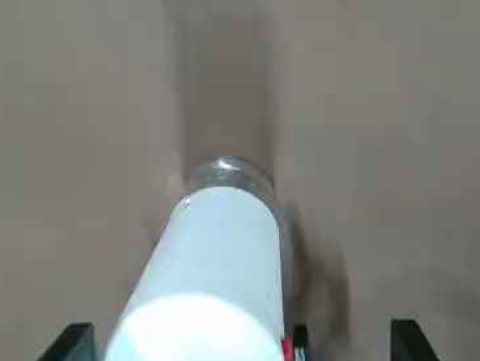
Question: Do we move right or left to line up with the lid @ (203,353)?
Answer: Left.

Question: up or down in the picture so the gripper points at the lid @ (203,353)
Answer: Down.

